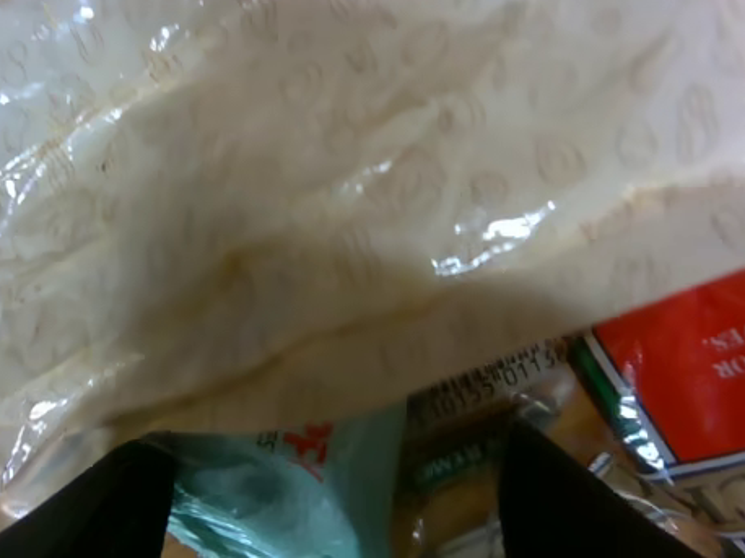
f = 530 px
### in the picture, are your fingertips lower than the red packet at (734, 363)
Yes.

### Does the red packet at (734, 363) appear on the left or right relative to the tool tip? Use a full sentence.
Relative to the gripper, the red packet at (734, 363) is on the right.

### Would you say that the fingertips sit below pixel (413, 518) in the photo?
No.

